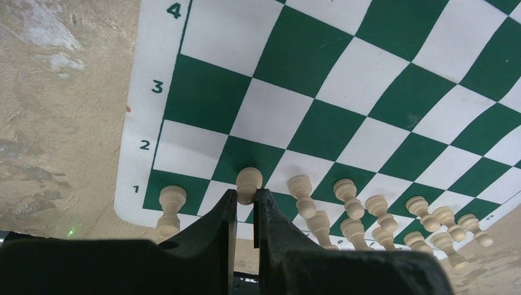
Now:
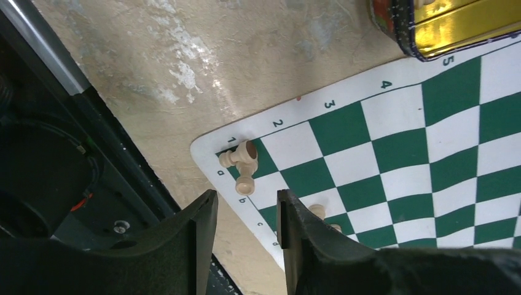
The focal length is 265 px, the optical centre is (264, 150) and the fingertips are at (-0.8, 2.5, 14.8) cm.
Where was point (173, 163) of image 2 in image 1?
[131, 236]
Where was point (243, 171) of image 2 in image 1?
[170, 209]
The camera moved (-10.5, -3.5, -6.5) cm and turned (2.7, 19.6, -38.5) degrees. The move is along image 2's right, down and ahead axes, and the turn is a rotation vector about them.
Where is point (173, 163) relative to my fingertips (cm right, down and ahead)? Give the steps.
Match in image 1: (131, 236)
Lens distortion: small
Corrected for the turn = (131, 236) rotated by (-2.7, -19.6, 38.5) degrees = (-51, 106)
Shift in x = -51 − 173 = -224 px
Pixels from centre = -51 − 264 = -315 px
Depth = (focal length × move right − pixels from centre × move ahead) / shift = (265 × (-10.5) − (-315) × (-6.5)) / (-224) = (-2782.5 − 2047.5) / (-224) = -4830 / (-224) = 21.6 cm
Right of the camera = (x − centre x) × depth / focal length = (173 − 264) × 21.6 / 265 = -7.4 cm
Down from the camera = (y − centre y) × depth / focal length = (163 − 150) × 21.6 / 265 = 1.1 cm
From the fingertips = (right, down, depth) − fingertips = (-7.4, 1.1, 21.6) − (-0.8, 2.5, 14.8) = (-6.6, -1.4, 6.8) cm
Between the fingers? no
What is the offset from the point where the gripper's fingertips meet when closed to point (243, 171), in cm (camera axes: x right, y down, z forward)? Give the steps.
Match in image 1: (170, 209)
Lens distortion: small
Corrected for the turn = (170, 209) rotated by (-2.7, -19.6, 38.5) degrees = (27, 113)
Shift in x = 27 − 243 = -216 px
Pixels from centre = 27 − 264 = -237 px
Depth = (focal length × move right − pixels from centre × move ahead) / shift = (265 × (-10.5) − (-237) × (-6.5)) / (-216) = (-2782.5 − 1540.5) / (-216) = -4323 / (-216) = 20.0 cm
Right of the camera = (x − centre x) × depth / focal length = (243 − 264) × 20.0 / 265 = -1.6 cm
Down from the camera = (y − centre y) × depth / focal length = (171 − 150) × 20.0 / 265 = 1.6 cm
From the fingertips = (right, down, depth) − fingertips = (-1.6, 1.6, 20.0) − (-0.8, 2.5, 14.8) = (-0.8, -0.9, 5.2) cm
Between the fingers? no
